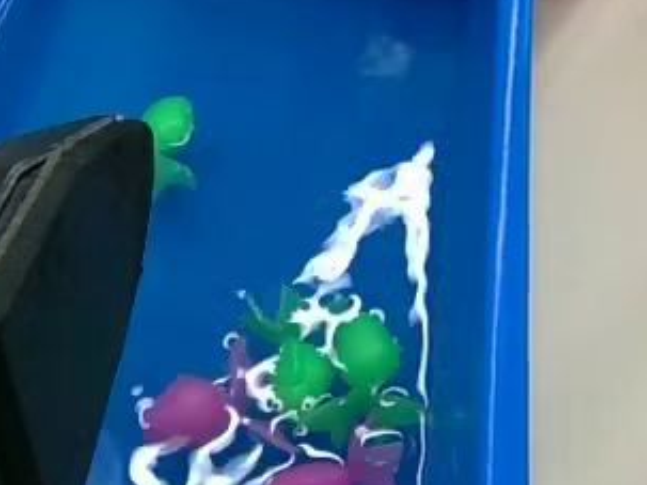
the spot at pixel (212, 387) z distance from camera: 23.8 cm
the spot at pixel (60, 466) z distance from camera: 7.2 cm
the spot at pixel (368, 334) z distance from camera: 24.1 cm
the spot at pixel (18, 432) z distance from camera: 6.5 cm
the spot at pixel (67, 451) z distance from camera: 7.3 cm
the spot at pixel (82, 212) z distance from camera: 7.4 cm
